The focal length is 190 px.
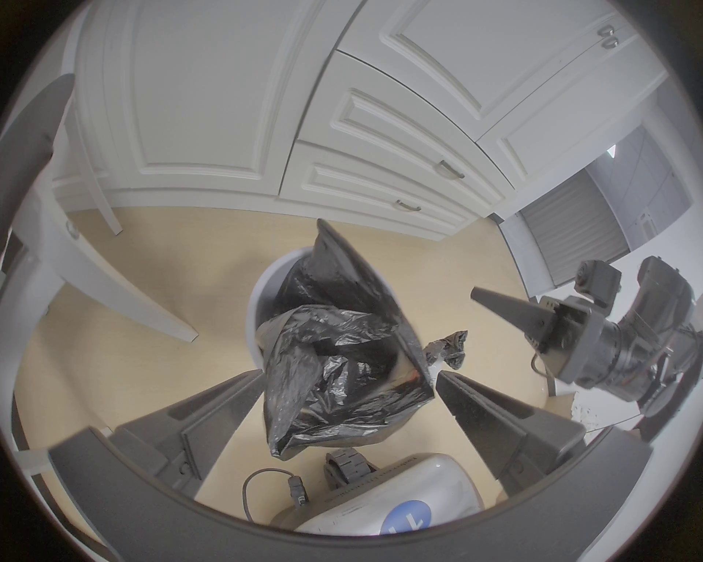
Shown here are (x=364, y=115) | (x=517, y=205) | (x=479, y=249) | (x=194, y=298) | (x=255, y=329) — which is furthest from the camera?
(x=517, y=205)

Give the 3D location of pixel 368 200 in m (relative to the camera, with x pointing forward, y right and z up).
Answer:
(0.547, 0.055, 0.246)

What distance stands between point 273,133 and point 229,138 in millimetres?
89

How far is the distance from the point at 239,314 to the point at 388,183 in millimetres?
511

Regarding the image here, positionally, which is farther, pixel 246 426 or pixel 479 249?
pixel 479 249

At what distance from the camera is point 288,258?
0.248 meters

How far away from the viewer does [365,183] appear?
47.9cm

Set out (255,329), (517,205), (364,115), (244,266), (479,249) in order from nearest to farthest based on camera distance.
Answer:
1. (255,329)
2. (364,115)
3. (244,266)
4. (479,249)
5. (517,205)

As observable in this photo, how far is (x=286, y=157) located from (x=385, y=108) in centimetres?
22.6

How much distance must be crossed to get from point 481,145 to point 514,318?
1.678 ft

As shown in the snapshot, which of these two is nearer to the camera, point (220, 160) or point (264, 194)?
point (220, 160)

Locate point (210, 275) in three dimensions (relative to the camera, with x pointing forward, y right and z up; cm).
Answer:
(39.1, -33.4, 1.4)

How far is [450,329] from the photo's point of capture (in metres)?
0.718

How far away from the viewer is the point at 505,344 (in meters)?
0.957

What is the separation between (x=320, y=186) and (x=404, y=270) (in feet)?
1.403

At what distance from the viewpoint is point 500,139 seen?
0.345 meters

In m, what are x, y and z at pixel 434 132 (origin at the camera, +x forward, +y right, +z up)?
(0.333, 0.186, 0.330)

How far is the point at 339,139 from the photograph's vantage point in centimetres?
33.3

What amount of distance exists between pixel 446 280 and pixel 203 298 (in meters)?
0.908

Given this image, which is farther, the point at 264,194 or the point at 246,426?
the point at 264,194

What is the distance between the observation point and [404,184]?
19.49 inches

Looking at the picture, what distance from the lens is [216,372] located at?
1.066 feet

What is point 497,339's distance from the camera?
91.3 cm
